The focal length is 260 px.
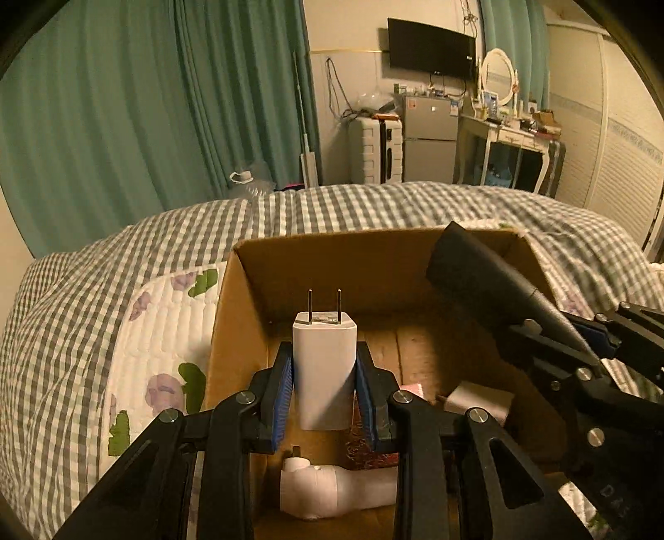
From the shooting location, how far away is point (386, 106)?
127.9 cm

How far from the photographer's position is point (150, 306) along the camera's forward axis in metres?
0.25

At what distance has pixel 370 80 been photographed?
4.623 feet

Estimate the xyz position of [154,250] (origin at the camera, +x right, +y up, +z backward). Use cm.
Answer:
(-25.2, 5.0, -32.1)

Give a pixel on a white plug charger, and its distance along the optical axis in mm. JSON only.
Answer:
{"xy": [325, 366], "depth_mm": 103}

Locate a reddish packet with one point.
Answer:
(365, 449)

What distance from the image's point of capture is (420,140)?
139.6 cm

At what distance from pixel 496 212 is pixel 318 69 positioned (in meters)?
1.79

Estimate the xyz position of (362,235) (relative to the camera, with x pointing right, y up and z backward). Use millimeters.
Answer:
(26, 31, -161)

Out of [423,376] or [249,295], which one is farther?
[423,376]

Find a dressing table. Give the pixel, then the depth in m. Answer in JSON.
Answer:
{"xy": [511, 137], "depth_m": 1.223}

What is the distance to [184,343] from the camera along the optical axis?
9.06 inches

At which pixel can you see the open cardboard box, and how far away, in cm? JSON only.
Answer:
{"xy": [332, 258], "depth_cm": 17.6}

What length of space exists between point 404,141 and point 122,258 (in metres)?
1.64

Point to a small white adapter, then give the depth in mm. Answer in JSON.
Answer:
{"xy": [477, 401], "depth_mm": 158}

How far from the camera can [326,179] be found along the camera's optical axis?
2002 millimetres

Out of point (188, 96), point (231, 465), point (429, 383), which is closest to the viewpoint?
point (231, 465)

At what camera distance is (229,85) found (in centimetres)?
141.1

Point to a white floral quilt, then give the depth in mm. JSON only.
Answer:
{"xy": [166, 332], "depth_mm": 234}

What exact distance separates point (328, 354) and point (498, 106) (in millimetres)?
2204

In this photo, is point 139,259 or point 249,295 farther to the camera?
point 139,259

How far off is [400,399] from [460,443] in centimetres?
2.6

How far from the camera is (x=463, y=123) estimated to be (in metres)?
1.48
